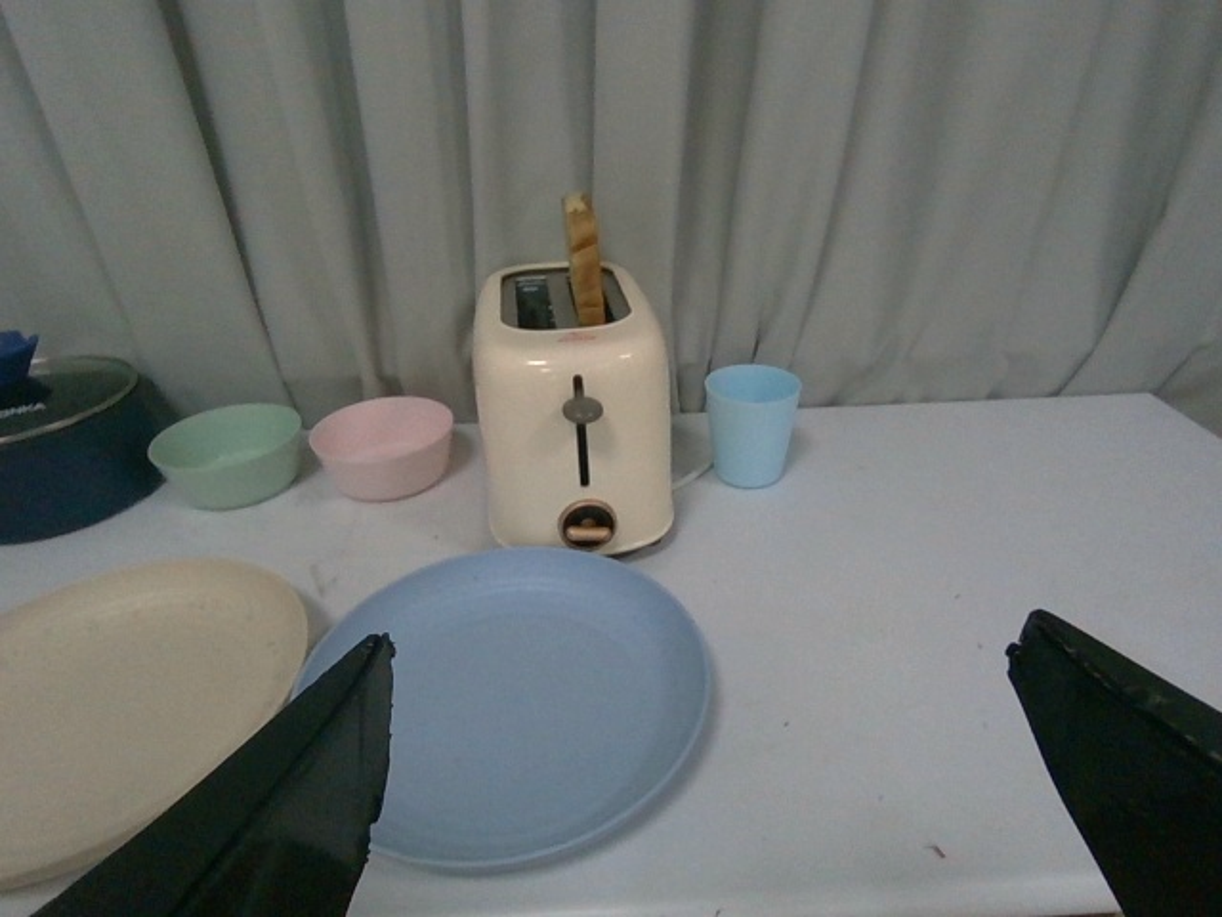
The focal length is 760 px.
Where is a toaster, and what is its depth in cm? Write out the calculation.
Position in the image: (569, 392)
Edges: (477, 411), (668, 406)
Span in pixels = √((668 − 477)² + (411 − 406)²) = 191 px
Physical span ≈ 12.7 cm
Depth = focal length × physical span ÷ span in pixels = 760 × 12.7 ÷ 191 = 50.5 cm
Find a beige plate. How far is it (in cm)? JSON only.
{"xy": [142, 673], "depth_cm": 45.6}
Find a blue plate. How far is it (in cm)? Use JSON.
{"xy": [554, 673], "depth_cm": 45.0}
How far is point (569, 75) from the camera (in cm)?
57.9
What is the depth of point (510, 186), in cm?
61.8
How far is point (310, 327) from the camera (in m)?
0.673
